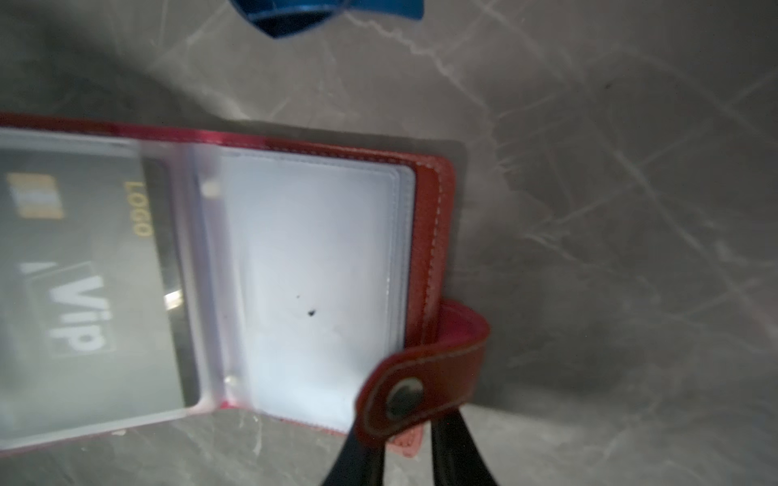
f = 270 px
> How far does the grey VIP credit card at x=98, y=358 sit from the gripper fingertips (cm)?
9.7
